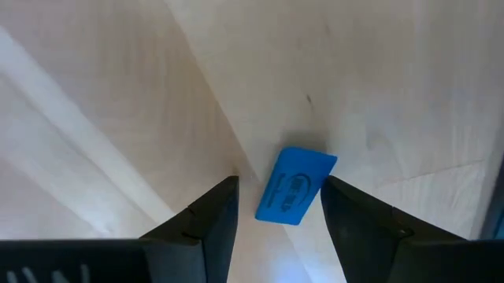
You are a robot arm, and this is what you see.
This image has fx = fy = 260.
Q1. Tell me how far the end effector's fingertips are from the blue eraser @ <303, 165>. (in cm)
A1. 1.6 centimeters.

